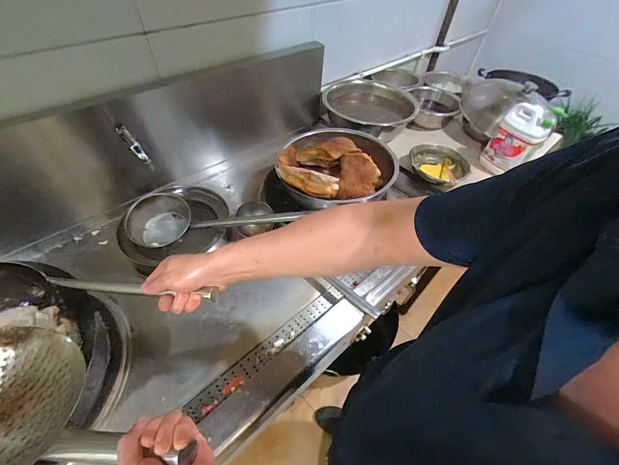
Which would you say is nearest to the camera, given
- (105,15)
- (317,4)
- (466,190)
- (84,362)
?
(466,190)

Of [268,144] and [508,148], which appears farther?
[268,144]

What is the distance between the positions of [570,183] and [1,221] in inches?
46.33

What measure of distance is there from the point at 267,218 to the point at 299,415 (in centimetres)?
97.8

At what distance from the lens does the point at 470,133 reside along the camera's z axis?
1.304m

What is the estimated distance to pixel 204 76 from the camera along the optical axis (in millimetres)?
1021

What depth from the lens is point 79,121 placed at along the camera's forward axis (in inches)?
30.71

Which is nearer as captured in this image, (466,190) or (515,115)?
(466,190)

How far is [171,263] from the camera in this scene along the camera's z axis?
41.5 cm

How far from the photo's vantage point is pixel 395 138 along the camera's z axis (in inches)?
52.74

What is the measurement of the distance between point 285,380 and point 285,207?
1.680 ft

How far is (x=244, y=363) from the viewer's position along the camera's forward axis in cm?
66.7

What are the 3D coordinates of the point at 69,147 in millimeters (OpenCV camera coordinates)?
(-666, -237, 798)

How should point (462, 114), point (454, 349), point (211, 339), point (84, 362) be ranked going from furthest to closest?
1. point (462, 114)
2. point (211, 339)
3. point (84, 362)
4. point (454, 349)

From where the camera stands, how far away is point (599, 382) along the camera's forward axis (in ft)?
0.488

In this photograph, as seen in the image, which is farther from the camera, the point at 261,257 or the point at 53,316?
the point at 53,316

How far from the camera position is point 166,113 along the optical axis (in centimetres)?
106.1

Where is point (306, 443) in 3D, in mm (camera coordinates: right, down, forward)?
(-13, 891, 1215)

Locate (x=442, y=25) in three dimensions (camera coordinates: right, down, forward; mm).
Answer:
(894, -1395, 1934)

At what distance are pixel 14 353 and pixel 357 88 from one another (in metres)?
1.619

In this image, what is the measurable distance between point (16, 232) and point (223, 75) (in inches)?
33.24

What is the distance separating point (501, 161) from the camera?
1.109 meters

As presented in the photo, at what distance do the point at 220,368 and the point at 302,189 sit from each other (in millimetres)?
488
